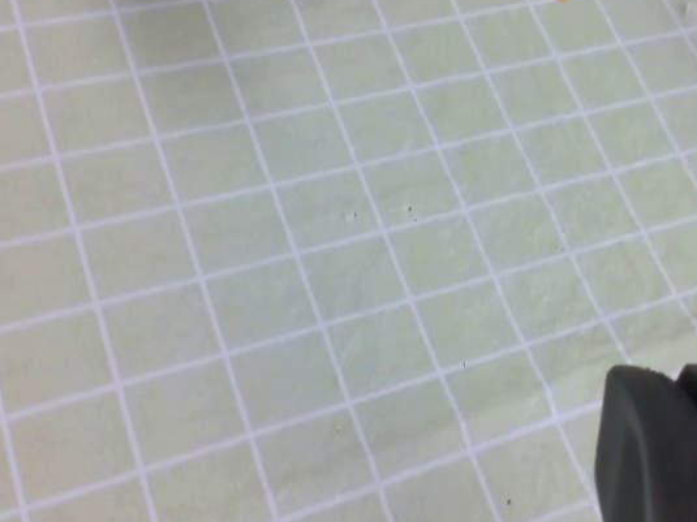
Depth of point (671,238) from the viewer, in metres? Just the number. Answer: 0.446
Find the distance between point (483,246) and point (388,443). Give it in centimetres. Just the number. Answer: 12.0
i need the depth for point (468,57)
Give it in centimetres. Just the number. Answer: 47.3
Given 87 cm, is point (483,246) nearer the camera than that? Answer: yes
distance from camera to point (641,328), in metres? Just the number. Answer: 0.420
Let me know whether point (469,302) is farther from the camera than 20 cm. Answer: yes
